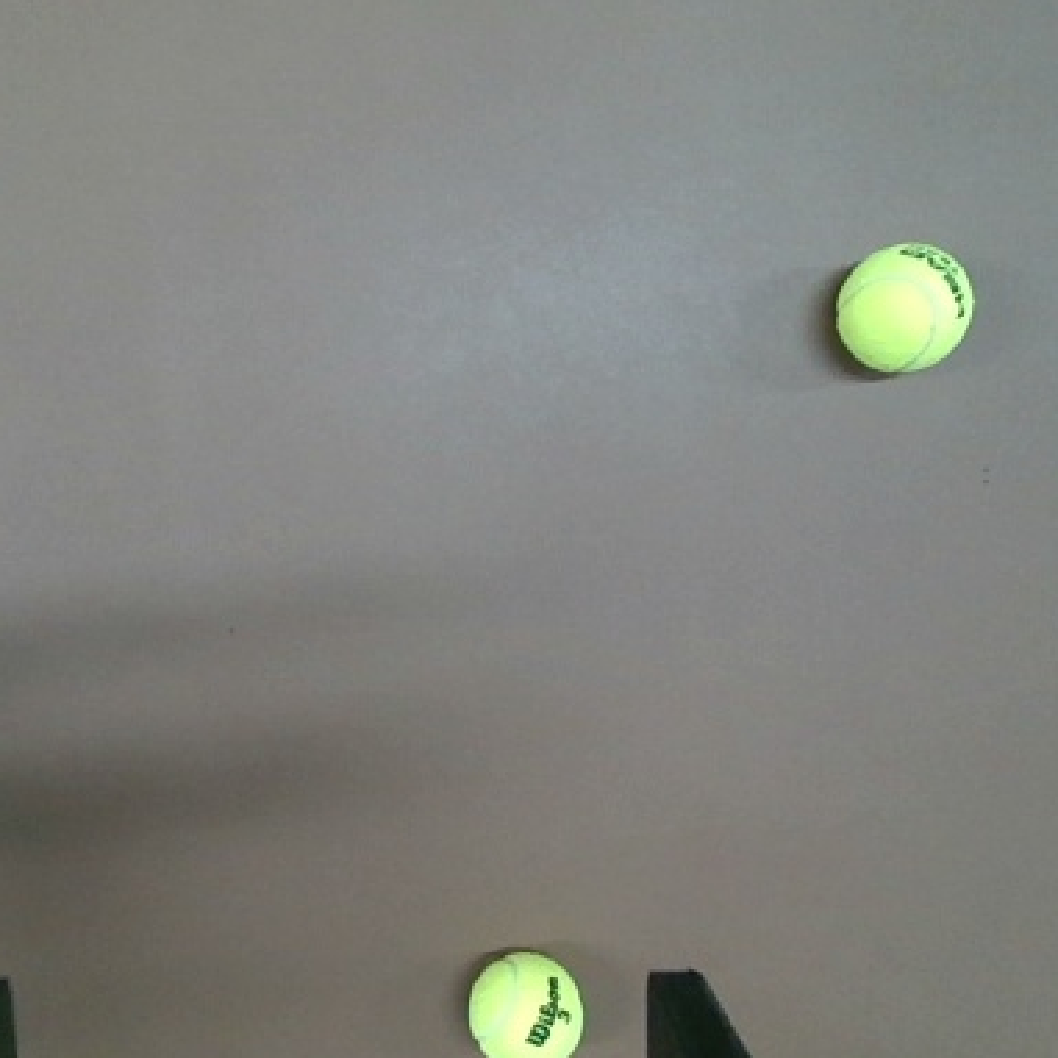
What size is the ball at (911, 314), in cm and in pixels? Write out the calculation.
Actual span ≈ 6.5 cm
Edges: (860, 263), (949, 352)
Apparent span = √((949 - 860)² + (352 - 263)²) = 126 px
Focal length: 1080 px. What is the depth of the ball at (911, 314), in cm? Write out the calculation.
Depth = focal length · actual span / apparent span = 1080 · 6.5 / 126 = 55.7 cm
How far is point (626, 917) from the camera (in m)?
0.665
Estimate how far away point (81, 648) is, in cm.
64.4
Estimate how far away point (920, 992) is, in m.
0.670
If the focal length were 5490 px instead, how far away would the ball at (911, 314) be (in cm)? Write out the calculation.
Depth = focal length · actual span / apparent span = 5490 · 6.5 / 126 = 283.2 cm
